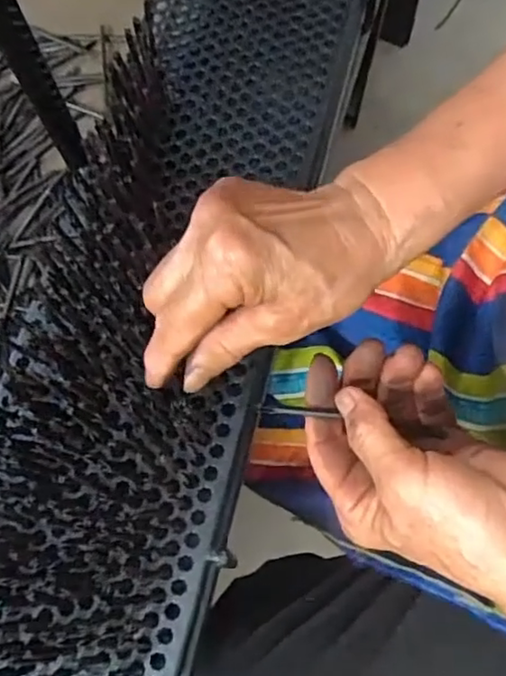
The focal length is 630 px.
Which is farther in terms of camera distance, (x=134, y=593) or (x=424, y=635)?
(x=424, y=635)

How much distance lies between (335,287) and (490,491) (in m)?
0.108

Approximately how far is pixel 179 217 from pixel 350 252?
0.156m

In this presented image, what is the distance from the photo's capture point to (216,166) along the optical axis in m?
0.404

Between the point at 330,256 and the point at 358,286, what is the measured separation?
0.062 ft

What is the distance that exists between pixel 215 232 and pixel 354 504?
0.140 metres

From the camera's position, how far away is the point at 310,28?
435 mm

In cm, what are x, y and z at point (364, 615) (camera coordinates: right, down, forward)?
(6.9, 17.1, 37.9)

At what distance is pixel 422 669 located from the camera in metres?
0.354

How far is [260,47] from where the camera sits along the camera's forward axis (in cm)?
43.0

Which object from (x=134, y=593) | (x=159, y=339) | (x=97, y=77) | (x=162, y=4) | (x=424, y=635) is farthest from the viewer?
(x=97, y=77)

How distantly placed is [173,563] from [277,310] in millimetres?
146

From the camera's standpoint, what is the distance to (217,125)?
41.7cm

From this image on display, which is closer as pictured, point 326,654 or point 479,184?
point 479,184

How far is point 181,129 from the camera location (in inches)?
16.44

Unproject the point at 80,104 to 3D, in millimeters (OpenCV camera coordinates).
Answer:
(-140, -190, 523)

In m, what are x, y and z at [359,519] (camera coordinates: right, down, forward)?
(0.049, 0.084, 0.286)

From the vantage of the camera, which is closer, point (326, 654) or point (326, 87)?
point (326, 654)

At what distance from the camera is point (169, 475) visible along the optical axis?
0.335m

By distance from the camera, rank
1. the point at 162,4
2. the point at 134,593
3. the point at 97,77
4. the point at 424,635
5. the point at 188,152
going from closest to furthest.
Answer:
the point at 134,593
the point at 424,635
the point at 188,152
the point at 162,4
the point at 97,77

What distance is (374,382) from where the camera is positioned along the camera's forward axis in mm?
312

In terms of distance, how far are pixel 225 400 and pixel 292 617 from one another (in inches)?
6.28

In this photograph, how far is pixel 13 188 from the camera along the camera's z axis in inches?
19.27
